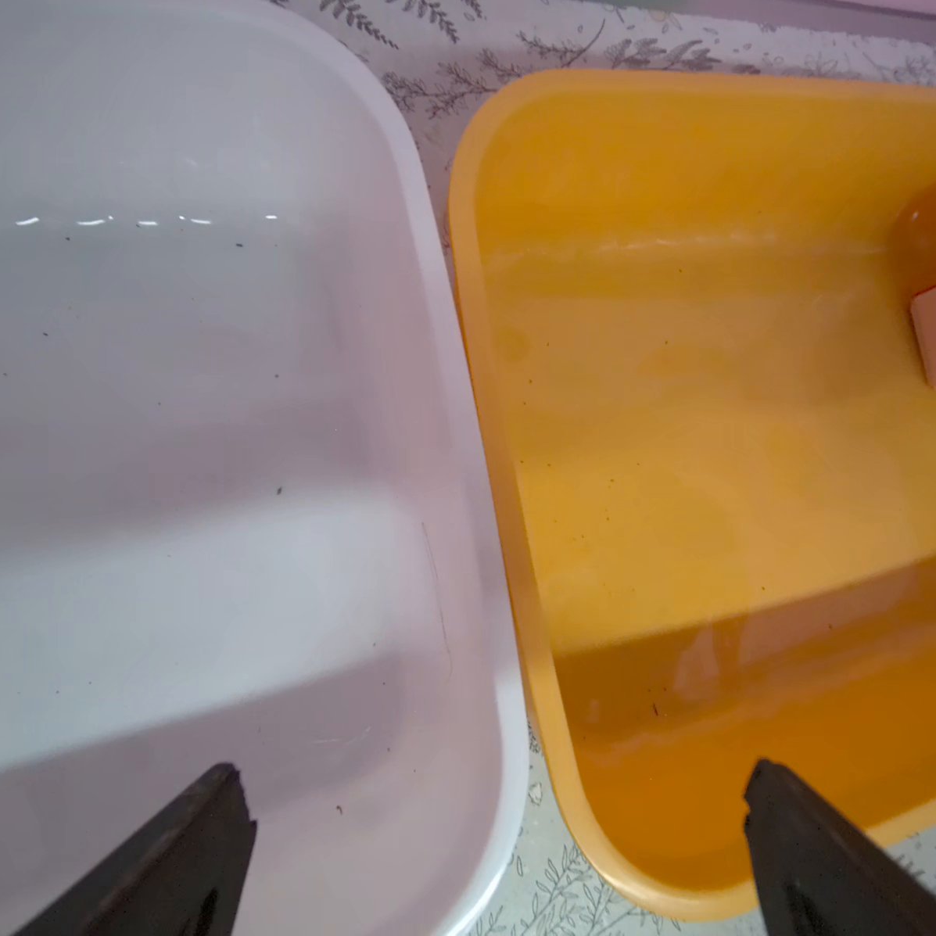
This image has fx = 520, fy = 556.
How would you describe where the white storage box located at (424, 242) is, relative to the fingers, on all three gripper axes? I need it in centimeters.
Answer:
2.4 centimeters to the left, then 7.7 centimeters up, then 9.8 centimeters forward
